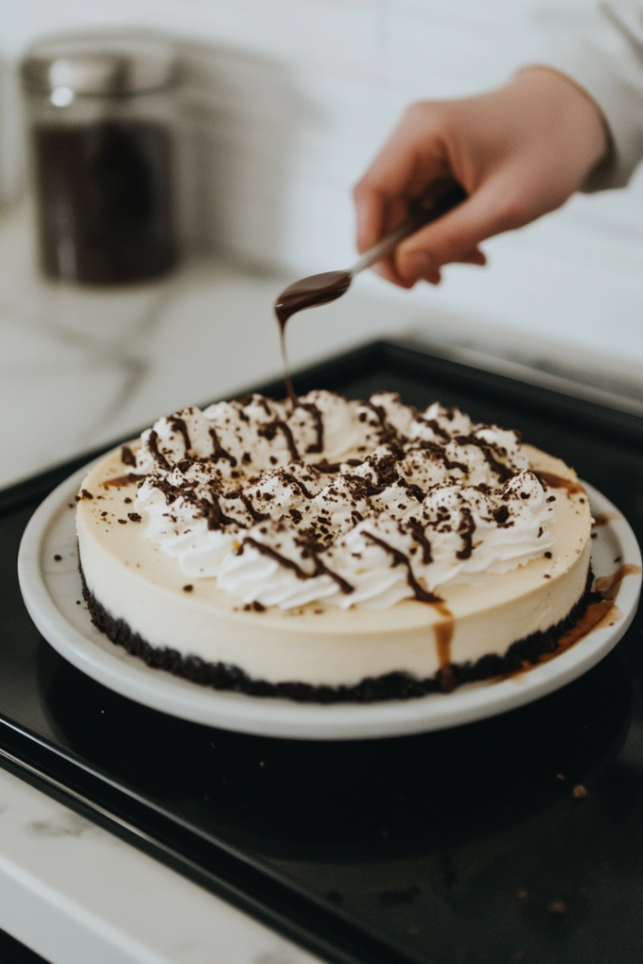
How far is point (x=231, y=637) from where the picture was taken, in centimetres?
Around 58.0 cm.
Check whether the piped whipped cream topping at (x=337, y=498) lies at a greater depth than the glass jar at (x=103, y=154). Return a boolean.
False
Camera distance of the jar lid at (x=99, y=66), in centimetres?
Around 98.1 cm.
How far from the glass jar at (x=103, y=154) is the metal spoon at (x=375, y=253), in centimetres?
Around 28.8 cm.
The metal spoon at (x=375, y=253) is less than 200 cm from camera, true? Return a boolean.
True
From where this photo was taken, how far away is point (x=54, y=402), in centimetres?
Around 92.0 cm.
